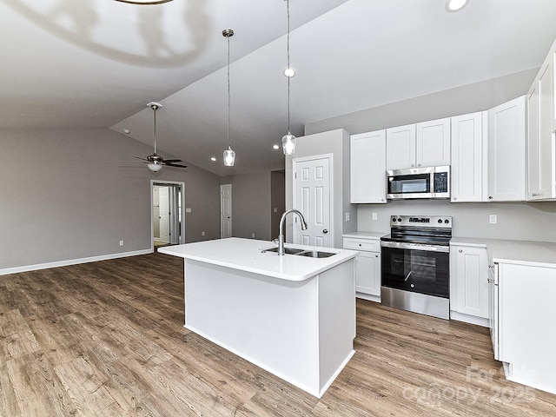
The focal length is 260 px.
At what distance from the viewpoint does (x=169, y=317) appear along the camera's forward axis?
3.11 meters

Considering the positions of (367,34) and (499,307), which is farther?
(367,34)

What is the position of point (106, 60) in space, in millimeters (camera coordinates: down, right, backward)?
(-1621, -1878, -2840)

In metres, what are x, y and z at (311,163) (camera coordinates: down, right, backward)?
(-0.70, 0.53, -4.07)

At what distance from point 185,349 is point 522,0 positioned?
13.9 feet

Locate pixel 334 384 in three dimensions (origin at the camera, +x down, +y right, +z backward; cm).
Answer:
(131, 42, -193)

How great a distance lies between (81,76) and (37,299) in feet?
10.2

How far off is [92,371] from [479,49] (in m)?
4.70

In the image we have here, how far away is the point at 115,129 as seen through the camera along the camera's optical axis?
6520 mm

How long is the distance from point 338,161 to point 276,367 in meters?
2.74

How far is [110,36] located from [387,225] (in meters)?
3.96

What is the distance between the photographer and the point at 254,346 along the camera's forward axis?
2232mm

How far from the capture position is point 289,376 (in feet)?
6.51

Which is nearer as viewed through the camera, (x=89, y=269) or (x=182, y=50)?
(x=182, y=50)

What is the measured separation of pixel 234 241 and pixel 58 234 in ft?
16.6

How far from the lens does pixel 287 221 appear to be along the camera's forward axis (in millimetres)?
4719

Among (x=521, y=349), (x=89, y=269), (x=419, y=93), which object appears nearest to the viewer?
(x=521, y=349)

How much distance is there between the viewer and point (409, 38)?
2686 mm

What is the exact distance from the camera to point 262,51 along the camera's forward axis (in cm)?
323

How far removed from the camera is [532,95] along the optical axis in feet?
7.52

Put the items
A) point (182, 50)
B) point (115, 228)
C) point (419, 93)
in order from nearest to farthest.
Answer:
point (182, 50) → point (419, 93) → point (115, 228)

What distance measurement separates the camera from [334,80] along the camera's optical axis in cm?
349

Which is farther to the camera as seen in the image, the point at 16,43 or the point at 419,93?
the point at 419,93
